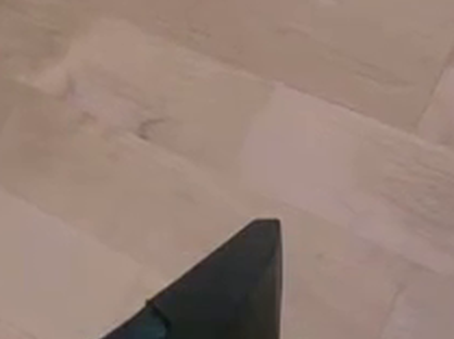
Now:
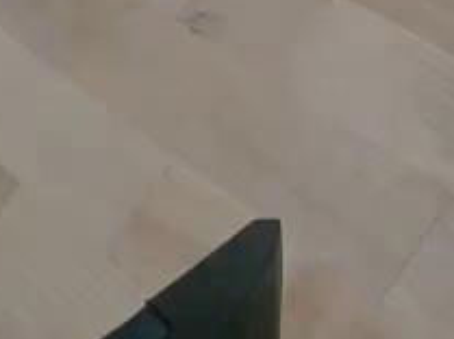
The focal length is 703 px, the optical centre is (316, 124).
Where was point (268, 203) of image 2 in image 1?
hidden
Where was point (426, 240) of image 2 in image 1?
[395, 312]
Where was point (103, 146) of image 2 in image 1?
[69, 265]
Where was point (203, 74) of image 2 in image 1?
[159, 180]
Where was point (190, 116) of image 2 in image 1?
[151, 223]
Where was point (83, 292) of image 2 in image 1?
out of view
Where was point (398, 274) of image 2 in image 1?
out of view
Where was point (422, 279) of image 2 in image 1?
out of view
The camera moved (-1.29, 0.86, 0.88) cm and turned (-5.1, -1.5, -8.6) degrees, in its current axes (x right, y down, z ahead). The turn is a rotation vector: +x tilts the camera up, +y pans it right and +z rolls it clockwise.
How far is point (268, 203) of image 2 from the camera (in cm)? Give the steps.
In image 1: hidden, so can't triangulate
Depth by eye ≈ 27.4 cm
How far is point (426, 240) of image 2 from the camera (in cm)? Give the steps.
In image 1: (395, 312)
Lens distortion: small
Without the rotation = (395, 312) rotated by (5.1, 1.5, 8.6) degrees = (388, 258)
Disparity in x = 388 − 426 = -38 px
Pixels from centre = 388 − 316 = 72 px
Depth = (focal length × move right − pixels from centre × move ahead) ÷ disparity = (703 × (-1.29) − 72 × 0.88) ÷ (-38) = (-906.87 − 63.36) ÷ (-38) = -970.23 ÷ (-38) = 25.5 cm
